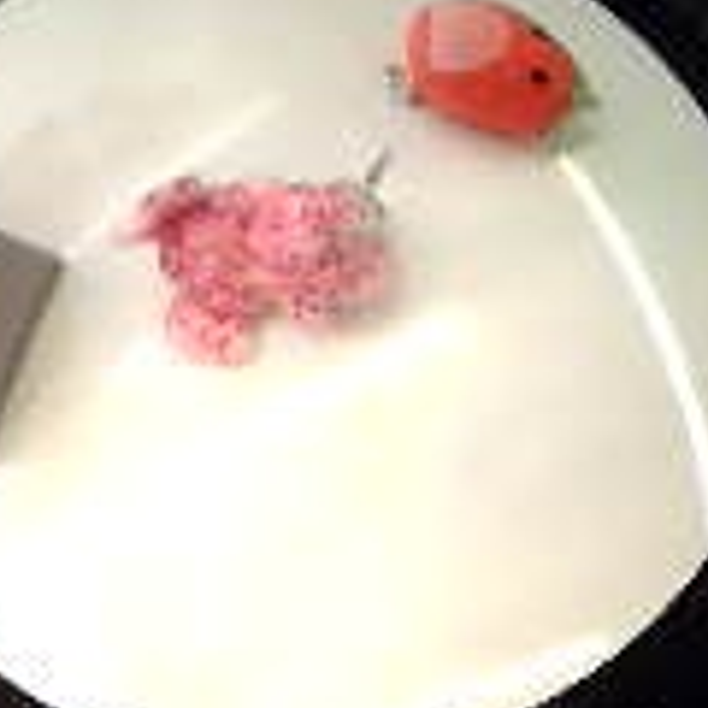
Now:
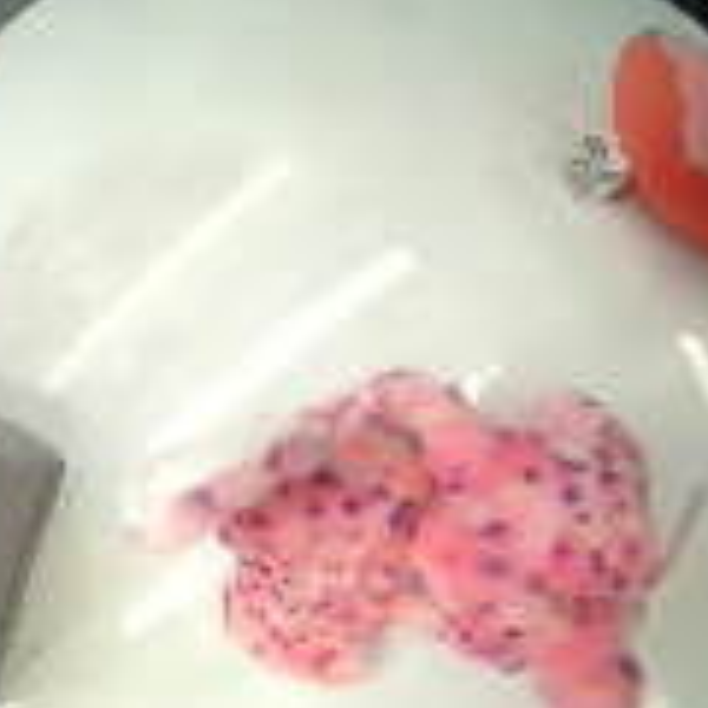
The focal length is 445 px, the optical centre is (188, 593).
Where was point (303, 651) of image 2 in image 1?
[209, 343]
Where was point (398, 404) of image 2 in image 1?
[245, 188]
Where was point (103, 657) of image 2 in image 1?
[80, 387]
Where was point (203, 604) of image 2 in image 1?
[150, 336]
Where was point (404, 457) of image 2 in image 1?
[242, 202]
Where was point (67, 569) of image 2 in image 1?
[60, 331]
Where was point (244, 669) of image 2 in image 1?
[175, 373]
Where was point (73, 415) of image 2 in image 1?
[73, 235]
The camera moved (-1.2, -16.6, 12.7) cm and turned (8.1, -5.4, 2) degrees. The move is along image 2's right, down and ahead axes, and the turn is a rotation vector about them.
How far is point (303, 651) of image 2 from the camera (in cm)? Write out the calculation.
In image 1: (209, 343)
Lens distortion: too large to triangulate
Estimated depth ≈ 19.4 cm
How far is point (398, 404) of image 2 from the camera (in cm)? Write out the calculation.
In image 1: (245, 188)
Lens distortion: too large to triangulate
Estimated depth ≈ 11.7 cm
